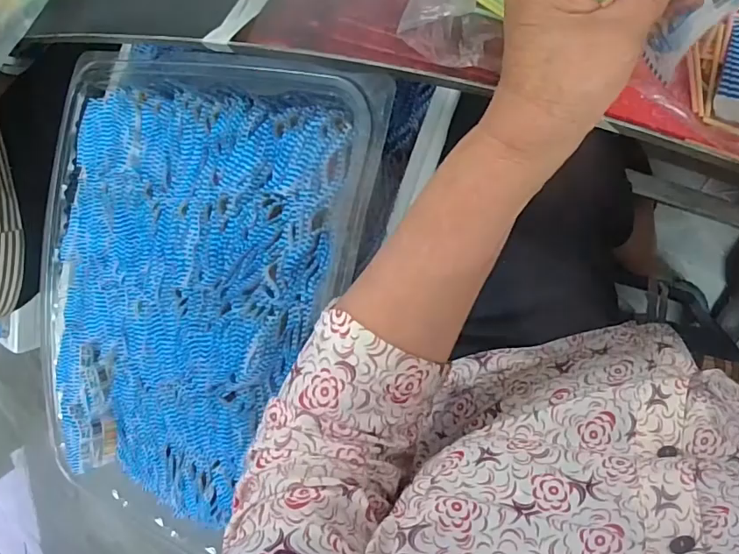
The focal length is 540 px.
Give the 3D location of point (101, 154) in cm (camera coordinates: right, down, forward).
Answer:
(-26.8, -11.4, 46.9)

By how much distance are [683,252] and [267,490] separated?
34.15 inches

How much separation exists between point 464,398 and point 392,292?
17.5 centimetres

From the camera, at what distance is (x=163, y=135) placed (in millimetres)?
449

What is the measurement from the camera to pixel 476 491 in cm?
25.6

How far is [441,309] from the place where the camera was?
0.905ft

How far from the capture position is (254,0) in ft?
1.219

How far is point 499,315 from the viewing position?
427mm

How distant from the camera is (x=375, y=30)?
34.5cm

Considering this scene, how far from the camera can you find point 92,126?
0.466 m

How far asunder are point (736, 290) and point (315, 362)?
0.829m

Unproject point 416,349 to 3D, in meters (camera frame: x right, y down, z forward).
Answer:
(0.024, 0.037, 0.277)

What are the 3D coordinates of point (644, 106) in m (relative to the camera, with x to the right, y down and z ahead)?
(0.163, -0.108, 0.289)

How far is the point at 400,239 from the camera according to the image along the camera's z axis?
27.3 cm

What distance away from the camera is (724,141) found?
0.275 m

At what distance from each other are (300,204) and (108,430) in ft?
1.111
